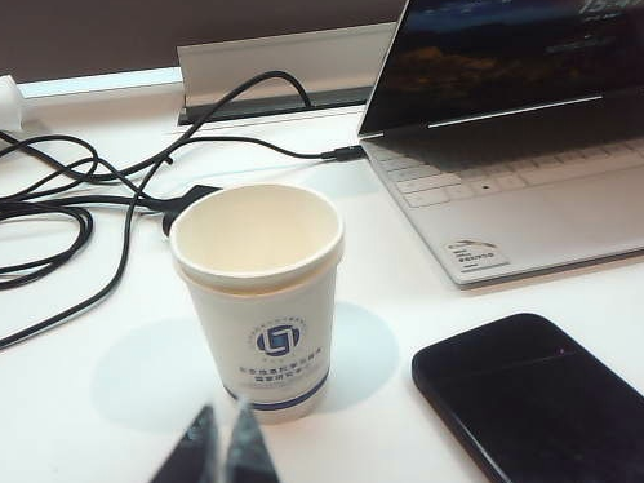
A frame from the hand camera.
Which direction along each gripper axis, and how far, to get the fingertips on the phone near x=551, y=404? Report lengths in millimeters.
124 mm to the right, 126 mm down, 116 mm forward
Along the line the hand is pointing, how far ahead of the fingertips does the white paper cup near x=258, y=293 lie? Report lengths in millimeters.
111 mm
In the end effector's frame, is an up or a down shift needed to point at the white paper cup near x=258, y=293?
down
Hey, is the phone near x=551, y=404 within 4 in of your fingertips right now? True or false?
false
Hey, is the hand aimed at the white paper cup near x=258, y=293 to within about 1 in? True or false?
false
